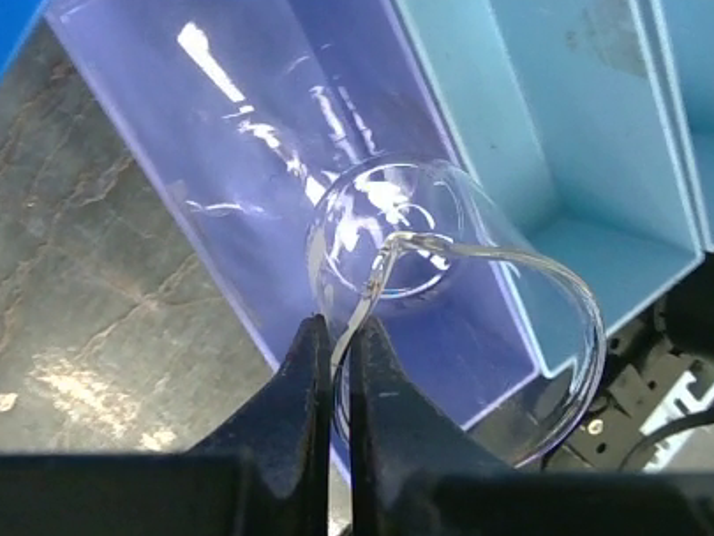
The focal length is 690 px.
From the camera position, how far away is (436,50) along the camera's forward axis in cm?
25.3

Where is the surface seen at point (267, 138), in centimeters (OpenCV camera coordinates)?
(-3.1, -4.5, 23.6)

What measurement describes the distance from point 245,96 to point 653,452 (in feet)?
0.944

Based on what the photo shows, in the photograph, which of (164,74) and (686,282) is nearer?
(164,74)

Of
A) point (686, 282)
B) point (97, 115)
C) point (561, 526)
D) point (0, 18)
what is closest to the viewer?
point (561, 526)

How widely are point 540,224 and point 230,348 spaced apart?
5.49 inches

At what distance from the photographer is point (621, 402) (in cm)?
34.8

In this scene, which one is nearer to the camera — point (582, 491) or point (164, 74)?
point (582, 491)

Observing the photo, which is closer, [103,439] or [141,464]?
[141,464]

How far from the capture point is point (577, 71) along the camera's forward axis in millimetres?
239

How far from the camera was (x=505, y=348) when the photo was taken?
0.234 meters

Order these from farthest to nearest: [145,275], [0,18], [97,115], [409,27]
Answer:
[145,275] → [97,115] → [409,27] → [0,18]

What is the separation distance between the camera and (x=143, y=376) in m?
0.247

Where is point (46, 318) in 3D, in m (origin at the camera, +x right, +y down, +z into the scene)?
(-0.102, 0.017, 0.227)

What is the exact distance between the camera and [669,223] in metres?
0.245

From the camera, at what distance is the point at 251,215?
0.242 metres

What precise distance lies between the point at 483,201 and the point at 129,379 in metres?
0.139

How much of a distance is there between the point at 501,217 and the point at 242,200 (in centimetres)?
9.0

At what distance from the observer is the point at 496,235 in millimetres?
205

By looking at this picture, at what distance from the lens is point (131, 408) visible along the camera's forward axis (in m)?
0.249

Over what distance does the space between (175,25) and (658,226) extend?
181 millimetres

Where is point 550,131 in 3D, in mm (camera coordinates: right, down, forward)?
(77, -54, 273)

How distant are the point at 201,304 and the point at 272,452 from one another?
17.6 cm
